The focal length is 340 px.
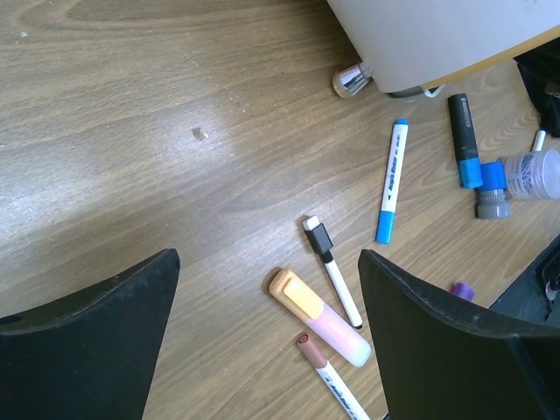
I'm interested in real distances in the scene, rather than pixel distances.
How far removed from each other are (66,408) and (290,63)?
26.8cm

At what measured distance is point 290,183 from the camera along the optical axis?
277 mm

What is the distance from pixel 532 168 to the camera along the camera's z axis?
0.391 metres

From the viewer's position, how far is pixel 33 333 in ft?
0.210

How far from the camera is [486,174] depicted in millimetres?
388

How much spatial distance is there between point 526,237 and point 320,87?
1.241ft

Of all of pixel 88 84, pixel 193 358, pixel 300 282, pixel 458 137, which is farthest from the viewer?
pixel 458 137

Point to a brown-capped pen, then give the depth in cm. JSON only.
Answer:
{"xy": [329, 372], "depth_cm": 28.2}

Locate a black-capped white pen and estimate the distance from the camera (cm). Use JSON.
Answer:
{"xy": [332, 269], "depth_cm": 28.7}

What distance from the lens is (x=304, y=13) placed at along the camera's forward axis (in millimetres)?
286

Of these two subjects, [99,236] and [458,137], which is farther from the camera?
[458,137]

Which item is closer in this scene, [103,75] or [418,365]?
[418,365]

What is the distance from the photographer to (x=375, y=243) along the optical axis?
323 millimetres

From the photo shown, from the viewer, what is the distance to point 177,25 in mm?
232

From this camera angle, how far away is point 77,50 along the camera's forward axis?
0.203 m

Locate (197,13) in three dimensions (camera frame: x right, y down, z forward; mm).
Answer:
(-60, -141, 239)

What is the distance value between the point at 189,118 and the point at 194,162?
0.030m

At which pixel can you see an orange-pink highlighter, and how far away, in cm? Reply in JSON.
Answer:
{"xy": [319, 318], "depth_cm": 26.9}

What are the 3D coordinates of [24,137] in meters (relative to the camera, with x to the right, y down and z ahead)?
(-0.144, -0.043, 0.190)

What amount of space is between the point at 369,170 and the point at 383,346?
226 millimetres
